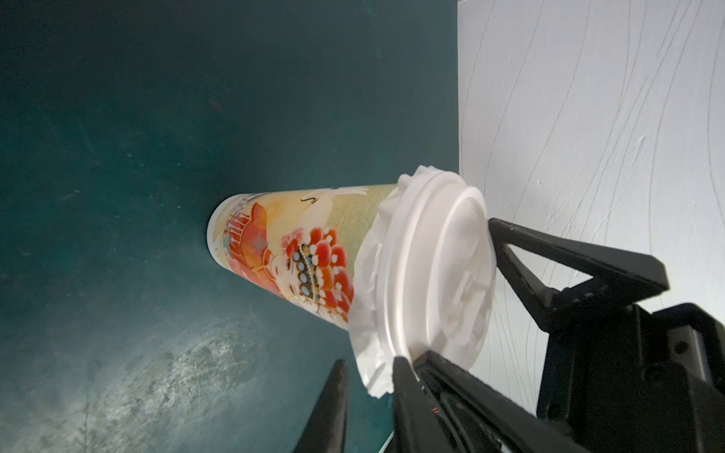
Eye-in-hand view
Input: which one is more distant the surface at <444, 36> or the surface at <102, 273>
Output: the surface at <444, 36>
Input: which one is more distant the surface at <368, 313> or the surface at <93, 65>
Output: the surface at <93, 65>
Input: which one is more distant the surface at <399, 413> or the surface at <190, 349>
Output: the surface at <190, 349>
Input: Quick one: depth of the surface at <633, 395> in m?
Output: approximately 0.117 m
